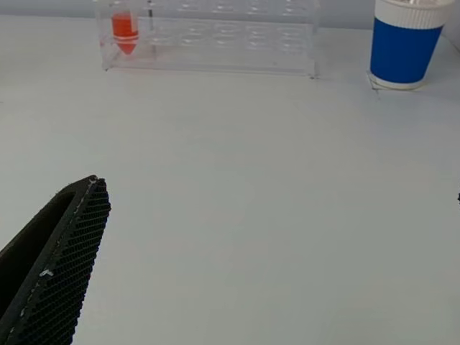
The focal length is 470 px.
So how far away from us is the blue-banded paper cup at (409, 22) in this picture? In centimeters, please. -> Roughly 45.2 cm
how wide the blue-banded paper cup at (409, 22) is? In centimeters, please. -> Roughly 6.4 cm
